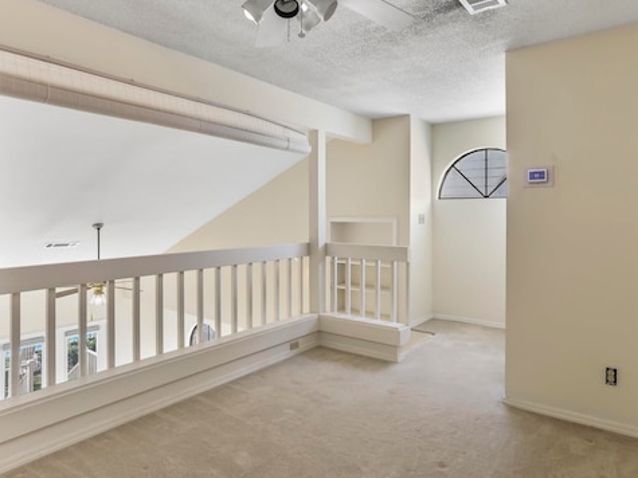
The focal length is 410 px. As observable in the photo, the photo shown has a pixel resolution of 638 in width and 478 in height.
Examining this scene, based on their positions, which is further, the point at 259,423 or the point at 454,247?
the point at 454,247

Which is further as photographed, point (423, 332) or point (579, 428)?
point (423, 332)

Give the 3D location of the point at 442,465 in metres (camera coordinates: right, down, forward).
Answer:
(0.62, 1.13, 2.10)

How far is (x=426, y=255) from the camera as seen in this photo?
16.7ft

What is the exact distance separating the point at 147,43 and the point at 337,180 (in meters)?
2.99

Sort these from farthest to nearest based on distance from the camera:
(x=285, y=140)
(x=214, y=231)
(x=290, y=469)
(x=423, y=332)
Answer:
1. (x=214, y=231)
2. (x=423, y=332)
3. (x=285, y=140)
4. (x=290, y=469)

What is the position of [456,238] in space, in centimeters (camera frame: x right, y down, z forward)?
(168, -1, 498)

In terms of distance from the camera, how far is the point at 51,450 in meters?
2.30

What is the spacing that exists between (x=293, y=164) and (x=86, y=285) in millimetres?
3391

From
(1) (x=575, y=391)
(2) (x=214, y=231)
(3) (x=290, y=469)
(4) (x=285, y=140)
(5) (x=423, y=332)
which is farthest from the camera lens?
(2) (x=214, y=231)

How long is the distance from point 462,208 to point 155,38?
3.72 m

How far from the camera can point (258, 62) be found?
3002 mm

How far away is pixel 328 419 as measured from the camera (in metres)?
2.59

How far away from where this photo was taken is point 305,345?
391 centimetres

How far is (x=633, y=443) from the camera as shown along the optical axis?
226cm

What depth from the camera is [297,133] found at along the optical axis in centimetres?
390

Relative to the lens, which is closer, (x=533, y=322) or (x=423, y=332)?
(x=533, y=322)

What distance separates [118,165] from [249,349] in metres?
1.95

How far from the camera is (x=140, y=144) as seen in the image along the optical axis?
11.5 ft

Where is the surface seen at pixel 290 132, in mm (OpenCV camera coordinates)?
(-256, -990, 3793)

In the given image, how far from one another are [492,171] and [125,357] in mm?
6838

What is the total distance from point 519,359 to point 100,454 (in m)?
2.54

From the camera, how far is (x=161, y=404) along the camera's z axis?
280 centimetres
